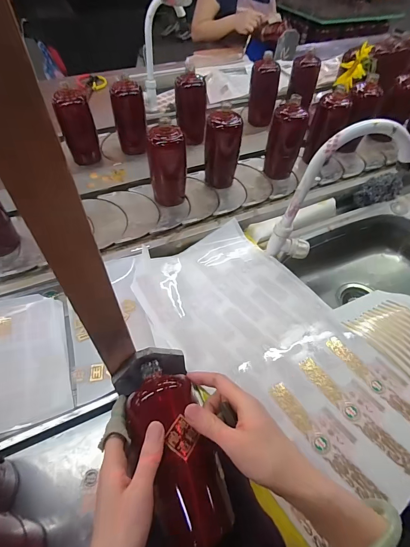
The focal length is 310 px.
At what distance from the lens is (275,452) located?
0.959 feet

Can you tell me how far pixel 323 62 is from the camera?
145.0cm

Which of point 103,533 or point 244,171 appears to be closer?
point 103,533

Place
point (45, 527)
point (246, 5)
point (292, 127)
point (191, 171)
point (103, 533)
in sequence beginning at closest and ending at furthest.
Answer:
1. point (103, 533)
2. point (45, 527)
3. point (292, 127)
4. point (191, 171)
5. point (246, 5)

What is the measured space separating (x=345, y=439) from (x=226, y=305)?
0.274 metres

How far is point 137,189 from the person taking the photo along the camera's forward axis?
0.780 meters

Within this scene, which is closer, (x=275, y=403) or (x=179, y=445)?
(x=179, y=445)

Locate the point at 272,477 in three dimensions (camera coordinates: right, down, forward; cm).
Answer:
(6.3, 18.8, 28.4)

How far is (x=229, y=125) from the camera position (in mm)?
673

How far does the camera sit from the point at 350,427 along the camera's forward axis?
1.437 ft

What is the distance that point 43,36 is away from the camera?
1481 millimetres

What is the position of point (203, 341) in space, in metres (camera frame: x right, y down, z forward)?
(-0.003, 0.115, 0.519)

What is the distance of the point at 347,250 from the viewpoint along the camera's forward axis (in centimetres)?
89.6

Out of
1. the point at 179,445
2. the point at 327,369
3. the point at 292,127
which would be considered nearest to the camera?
the point at 179,445

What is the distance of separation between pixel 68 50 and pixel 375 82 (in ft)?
4.959

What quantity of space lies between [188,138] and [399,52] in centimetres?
79.9

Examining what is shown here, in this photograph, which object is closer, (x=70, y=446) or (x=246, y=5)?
(x=70, y=446)

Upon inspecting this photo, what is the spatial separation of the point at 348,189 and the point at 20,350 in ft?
2.627

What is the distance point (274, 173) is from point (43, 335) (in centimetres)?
66.1

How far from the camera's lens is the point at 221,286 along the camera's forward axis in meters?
0.599

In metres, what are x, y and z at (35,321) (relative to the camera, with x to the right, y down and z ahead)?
(-0.301, 0.086, 0.546)

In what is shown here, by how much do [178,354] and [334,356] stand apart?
265 mm

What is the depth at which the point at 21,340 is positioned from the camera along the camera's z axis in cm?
52.8
